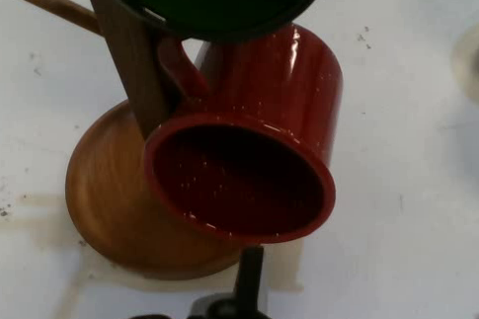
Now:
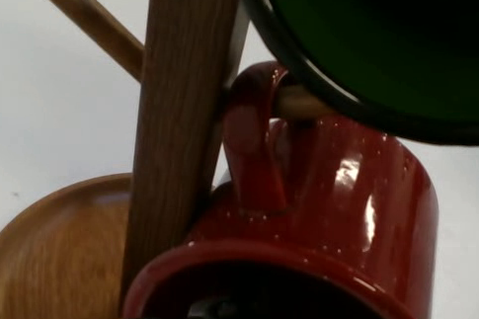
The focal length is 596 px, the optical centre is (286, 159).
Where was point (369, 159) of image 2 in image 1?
[267, 42]
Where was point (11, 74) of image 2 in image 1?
[47, 40]
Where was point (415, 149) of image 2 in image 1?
[369, 8]
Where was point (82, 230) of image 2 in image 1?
[124, 138]
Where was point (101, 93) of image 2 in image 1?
hidden
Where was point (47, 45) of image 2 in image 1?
hidden
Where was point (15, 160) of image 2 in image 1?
[69, 103]
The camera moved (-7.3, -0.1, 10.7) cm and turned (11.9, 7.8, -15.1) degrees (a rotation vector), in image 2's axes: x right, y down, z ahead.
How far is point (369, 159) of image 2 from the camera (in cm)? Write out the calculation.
Match in image 1: (267, 42)
Lens distortion: small
Corrected for the turn = (267, 42) rotated by (-11.9, -7.8, 15.1) degrees = (202, 154)
Parallax in x = 202 - 369 = -167 px
Pixels from centre = 202 - 286 = -84 px
Depth = (focal length * move right - pixels from centre * move ahead) / parallax = (596 * (-7.3) - (-84) * 10.7) / (-167) = (-4350.8 - (-898.8)) / (-167) = -3452 / (-167) = 20.7 cm
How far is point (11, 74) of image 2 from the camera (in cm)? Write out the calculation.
Match in image 1: (47, 40)
Lens distortion: small
Corrected for the turn = (47, 40) rotated by (-11.9, -7.8, 15.1) degrees = (-18, 90)
Parallax in x = -18 - 11 = -29 px
Pixels from centre = -18 - 286 = -304 px
Depth = (focal length * move right - pixels from centre * move ahead) / parallax = (596 * (-7.3) - (-304) * 10.7) / (-29) = (-4350.8 - (-3252.8)) / (-29) = -1098 / (-29) = 37.9 cm
